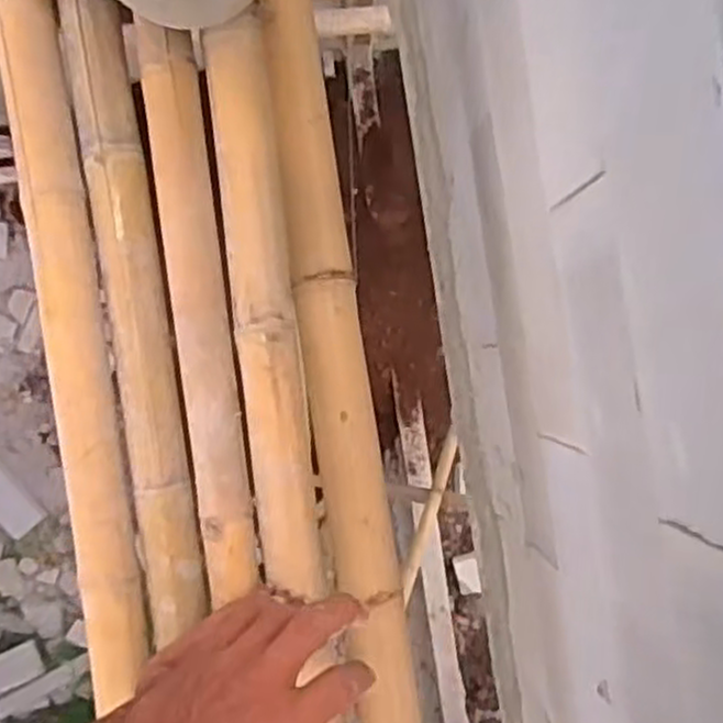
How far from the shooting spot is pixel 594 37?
0.648m

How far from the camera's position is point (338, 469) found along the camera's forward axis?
43.31 inches

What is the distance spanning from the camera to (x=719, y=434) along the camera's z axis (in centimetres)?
53.5

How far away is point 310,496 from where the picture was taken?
1.025 metres

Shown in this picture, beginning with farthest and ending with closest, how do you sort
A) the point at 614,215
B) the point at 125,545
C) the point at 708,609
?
the point at 125,545
the point at 614,215
the point at 708,609

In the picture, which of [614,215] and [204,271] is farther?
[204,271]

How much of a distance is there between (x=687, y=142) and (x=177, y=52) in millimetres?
662

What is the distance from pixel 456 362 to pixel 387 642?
2.285 feet

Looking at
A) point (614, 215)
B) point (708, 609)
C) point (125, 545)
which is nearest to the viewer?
point (708, 609)

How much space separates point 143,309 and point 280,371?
0.173m

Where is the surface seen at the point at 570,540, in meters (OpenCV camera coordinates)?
(0.238, 0.204, 0.956)

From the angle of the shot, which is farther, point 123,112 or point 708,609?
point 123,112

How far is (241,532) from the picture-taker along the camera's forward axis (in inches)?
39.44

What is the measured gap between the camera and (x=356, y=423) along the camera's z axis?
1.108 meters

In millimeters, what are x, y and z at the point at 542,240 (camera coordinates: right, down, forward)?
(192, -127, 904)

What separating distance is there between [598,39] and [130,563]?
0.739 metres

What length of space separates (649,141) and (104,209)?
644 mm

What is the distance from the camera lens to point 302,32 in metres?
1.073

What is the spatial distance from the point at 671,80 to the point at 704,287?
129 millimetres

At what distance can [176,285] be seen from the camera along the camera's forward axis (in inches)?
39.50

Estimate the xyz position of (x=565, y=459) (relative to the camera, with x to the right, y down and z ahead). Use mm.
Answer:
(224, 109, 927)

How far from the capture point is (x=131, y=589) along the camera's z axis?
0.988 m
